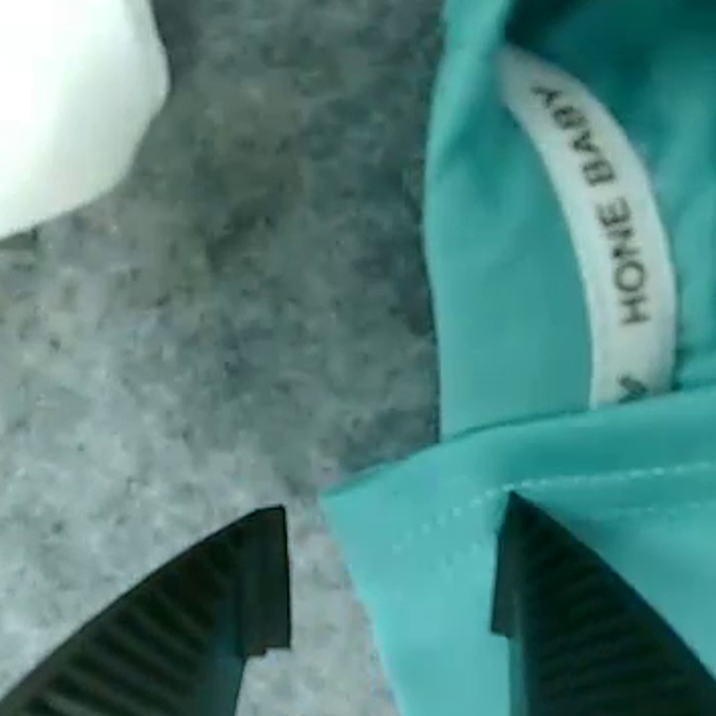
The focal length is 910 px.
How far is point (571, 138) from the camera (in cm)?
11.1
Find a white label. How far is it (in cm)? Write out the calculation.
Position in the image: (597, 174)
Edges: (557, 68), (648, 394)
Size in pixels = sqrt((648 - 557)**2 + (394 - 68)**2) = 338 px
True size ~ 4.3 cm
Depth = focal length * true size / size in pixels = 910 * 4.3 / 338 = 11.6 cm
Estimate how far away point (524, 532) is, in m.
0.12
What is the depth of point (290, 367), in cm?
13.1
